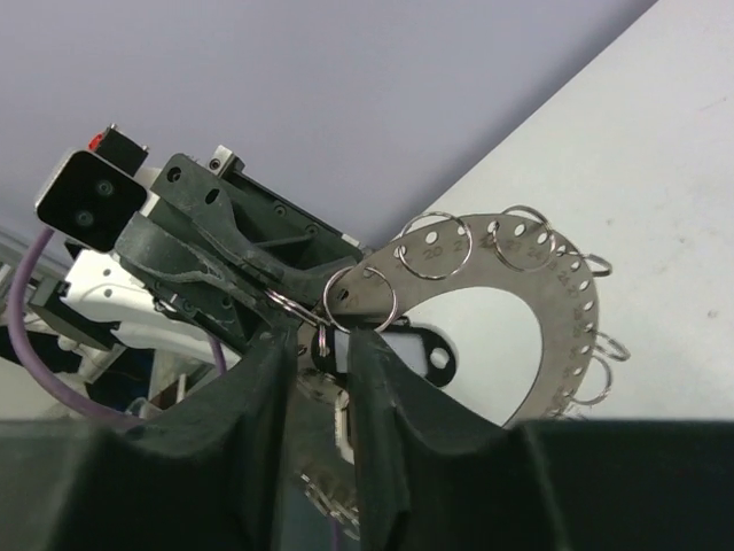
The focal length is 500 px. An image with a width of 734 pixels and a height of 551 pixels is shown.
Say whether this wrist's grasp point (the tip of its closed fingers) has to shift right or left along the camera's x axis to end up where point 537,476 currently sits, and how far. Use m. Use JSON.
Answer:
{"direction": "right", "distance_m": 0.025}

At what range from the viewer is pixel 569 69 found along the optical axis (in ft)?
2.215

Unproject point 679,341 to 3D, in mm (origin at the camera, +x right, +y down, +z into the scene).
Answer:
(248, 53, 411)

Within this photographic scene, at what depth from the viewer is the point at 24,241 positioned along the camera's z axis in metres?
0.622

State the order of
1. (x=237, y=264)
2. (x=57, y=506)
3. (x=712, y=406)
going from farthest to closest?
(x=712, y=406), (x=237, y=264), (x=57, y=506)

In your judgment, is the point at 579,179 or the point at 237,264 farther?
the point at 579,179

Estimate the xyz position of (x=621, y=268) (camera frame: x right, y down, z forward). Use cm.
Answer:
(23.5, -0.7, 47.7)

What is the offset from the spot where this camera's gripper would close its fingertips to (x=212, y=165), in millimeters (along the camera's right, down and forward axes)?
(-63, -72, 93)

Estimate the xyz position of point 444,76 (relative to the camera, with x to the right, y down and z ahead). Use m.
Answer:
(0.097, -0.252, 0.636)

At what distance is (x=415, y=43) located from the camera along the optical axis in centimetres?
60.2

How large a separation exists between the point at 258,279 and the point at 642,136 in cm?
52.1

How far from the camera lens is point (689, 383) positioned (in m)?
0.391

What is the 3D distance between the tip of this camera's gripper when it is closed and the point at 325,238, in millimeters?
80

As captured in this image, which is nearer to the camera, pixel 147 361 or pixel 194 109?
pixel 194 109

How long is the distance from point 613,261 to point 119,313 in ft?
1.488

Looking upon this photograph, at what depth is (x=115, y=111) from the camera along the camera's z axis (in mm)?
557

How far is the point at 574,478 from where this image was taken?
1.28 inches

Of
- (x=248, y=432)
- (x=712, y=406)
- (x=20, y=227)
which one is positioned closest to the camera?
(x=248, y=432)

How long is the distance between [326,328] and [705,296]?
380 millimetres

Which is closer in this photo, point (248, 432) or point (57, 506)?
point (57, 506)

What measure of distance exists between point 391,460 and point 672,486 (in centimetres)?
5.1

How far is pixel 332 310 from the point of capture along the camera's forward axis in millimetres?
166

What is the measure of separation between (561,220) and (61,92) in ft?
1.875

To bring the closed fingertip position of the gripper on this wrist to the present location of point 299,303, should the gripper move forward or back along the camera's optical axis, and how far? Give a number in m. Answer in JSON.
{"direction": "forward", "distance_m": 0.019}

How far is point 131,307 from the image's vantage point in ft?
1.305

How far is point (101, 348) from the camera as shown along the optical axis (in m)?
0.484

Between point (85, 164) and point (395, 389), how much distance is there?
209 millimetres
